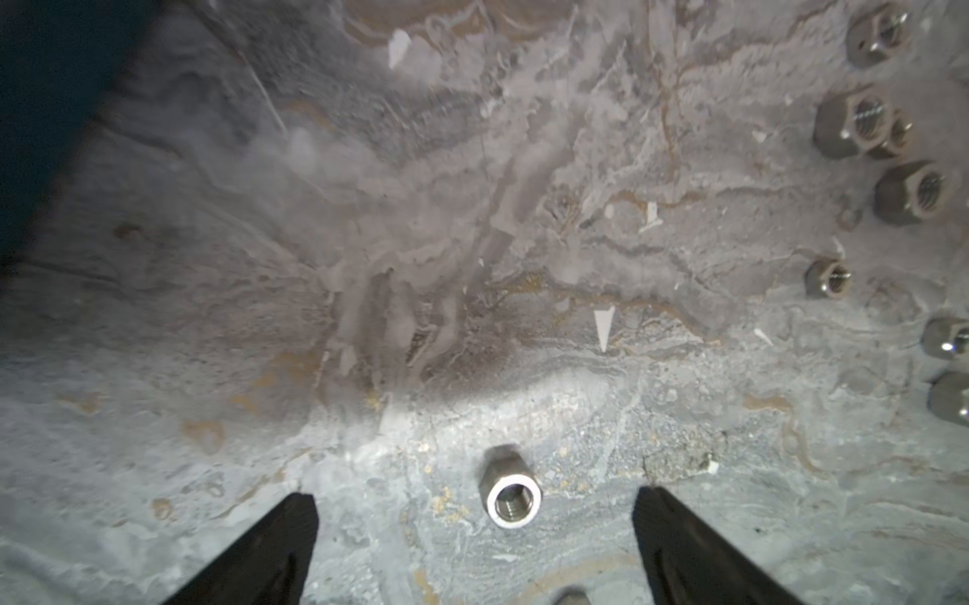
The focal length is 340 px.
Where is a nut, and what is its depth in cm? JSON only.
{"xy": [853, 114], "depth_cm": 14.8}
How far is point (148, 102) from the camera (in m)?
0.11
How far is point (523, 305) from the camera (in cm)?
14.2
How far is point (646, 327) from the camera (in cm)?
15.2
